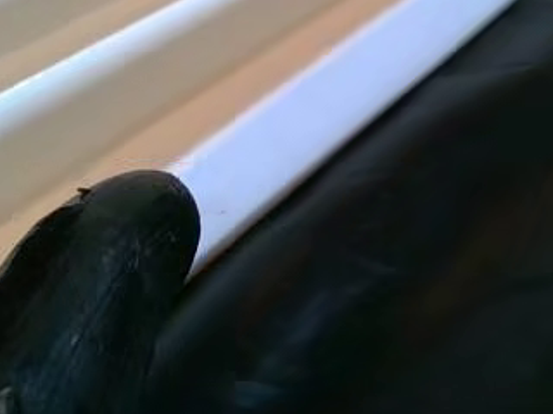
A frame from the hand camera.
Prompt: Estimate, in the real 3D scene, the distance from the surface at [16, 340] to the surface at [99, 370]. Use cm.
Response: 0.9 cm

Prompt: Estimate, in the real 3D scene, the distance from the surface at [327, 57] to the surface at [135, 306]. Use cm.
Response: 10.7 cm

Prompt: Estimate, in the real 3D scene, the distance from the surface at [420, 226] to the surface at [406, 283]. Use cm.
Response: 1.9 cm

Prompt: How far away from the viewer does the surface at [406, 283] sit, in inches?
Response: 6.5 in

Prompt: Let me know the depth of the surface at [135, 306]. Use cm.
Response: 7.8 cm

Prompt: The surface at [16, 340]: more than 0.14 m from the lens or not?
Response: No

